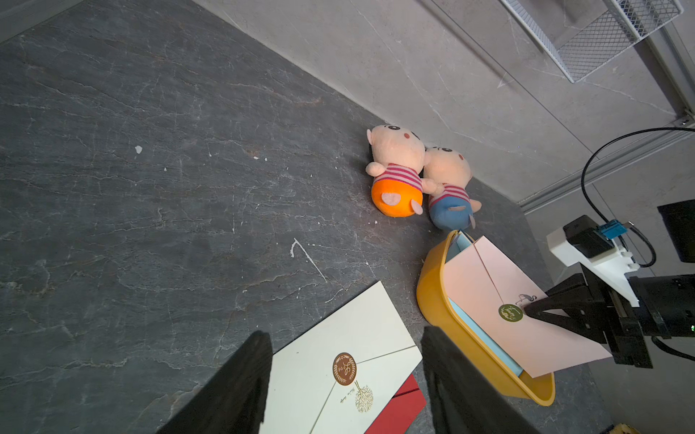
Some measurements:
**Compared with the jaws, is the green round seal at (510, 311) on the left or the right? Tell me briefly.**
Going by the photo, right.

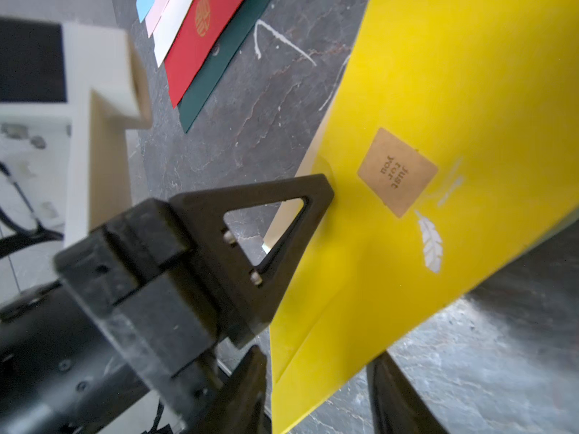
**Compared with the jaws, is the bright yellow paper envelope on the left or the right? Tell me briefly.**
Going by the photo, right.

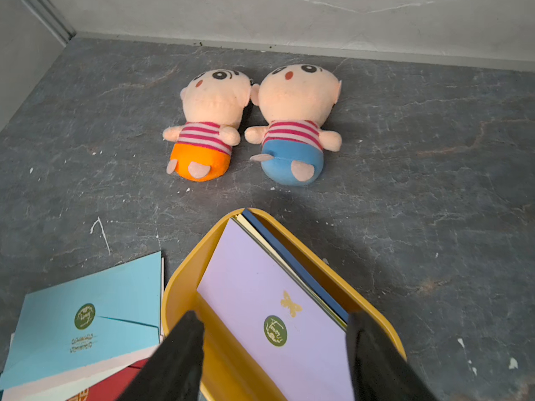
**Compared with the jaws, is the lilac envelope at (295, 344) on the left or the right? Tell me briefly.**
Going by the photo, right.

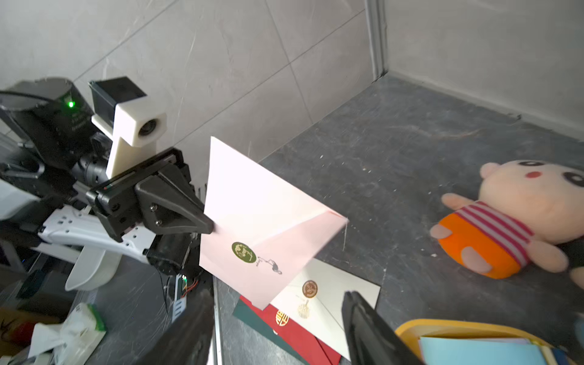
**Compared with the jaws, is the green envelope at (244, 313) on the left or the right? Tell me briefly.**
Going by the photo, left.

